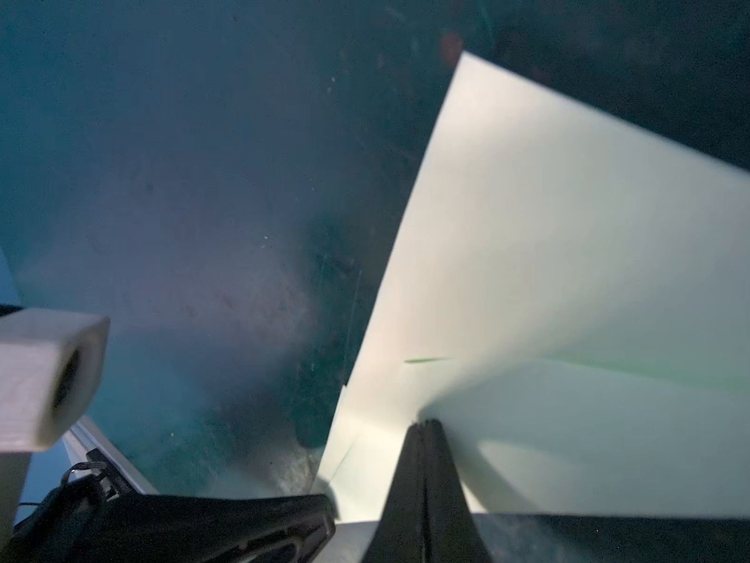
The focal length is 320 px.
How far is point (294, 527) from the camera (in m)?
0.118
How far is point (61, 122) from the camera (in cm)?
20.0
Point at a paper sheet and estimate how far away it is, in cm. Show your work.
Position in the image: (619, 313)
Endpoints: (591, 108), (591, 513)
Size in pixels = 513 − 108 = 405 px
Real size ≈ 8.5 cm
Distance = focal length × real size / size in pixels = 320 × 8.5 / 405 = 6.7 cm
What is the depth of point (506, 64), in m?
0.064
